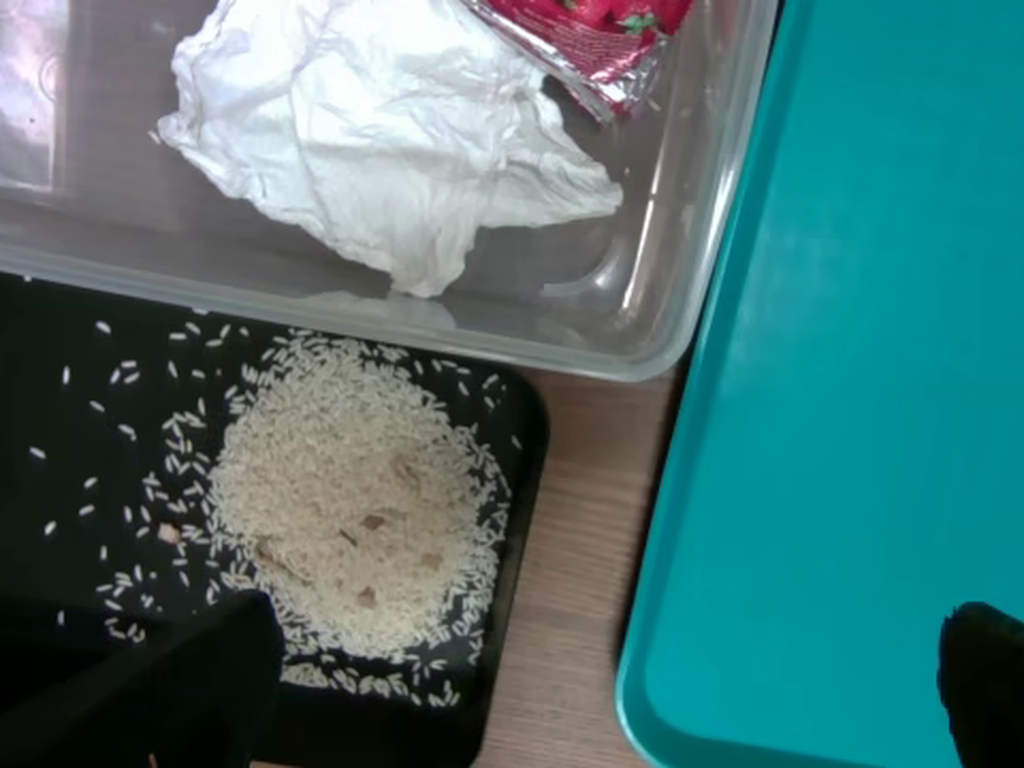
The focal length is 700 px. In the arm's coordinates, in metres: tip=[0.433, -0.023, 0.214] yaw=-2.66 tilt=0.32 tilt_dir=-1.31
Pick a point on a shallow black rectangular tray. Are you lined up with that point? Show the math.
Shallow black rectangular tray: pixel (22, 331)
Where the gripper would land: (577, 393)
Error right in the picture ≈ -0.235 m
Error up in the picture ≈ 0.027 m
Picture right, in the arm's axes = (cos(yaw), sin(yaw)) = (cos(-2.66), sin(-2.66)) = (-0.886, -0.463)
Picture up, in the arm's axes = (-sin(yaw), cos(yaw)) = (0.463, -0.886)
Move = error right · picture right + error up · picture up = -0.235 · (-0.886, -0.463) + 0.027 · (0.463, -0.886) = (0.221, 0.085) m
Goal = tip + move = (0.433, -0.023) + (0.221, 0.085) = (0.654, 0.062) m
Distance to move = √(0.221² + 0.085²) = 0.237 m
Lined up (within 0.02 m)? 0.237 ≥ 0.02, so no
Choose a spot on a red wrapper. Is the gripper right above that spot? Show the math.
Red wrapper: pixel (596, 41)
Where the gripper would land: (577, 393)
Error right in the picture ≈ 0.006 m
Error up in the picture ≈ 0.138 m
Picture right, in the arm's axes = (cos(yaw), sin(yaw)) = (cos(-2.66), sin(-2.66)) = (-0.886, -0.463)
Picture up, in the arm's axes = (-sin(yaw), cos(yaw)) = (0.463, -0.886)
Move = error right · picture right + error up · picture up = 0.006 · (-0.886, -0.463) + 0.138 · (0.463, -0.886) = (0.059, -0.125) m
Goal = tip + move = (0.433, -0.023) + (0.059, -0.125) = (0.492, -0.148) m
Distance to move = √(0.059² + (-0.125)²) = 0.138 m
Lined up (within 0.02 m)? 0.138 ≥ 0.02, so no
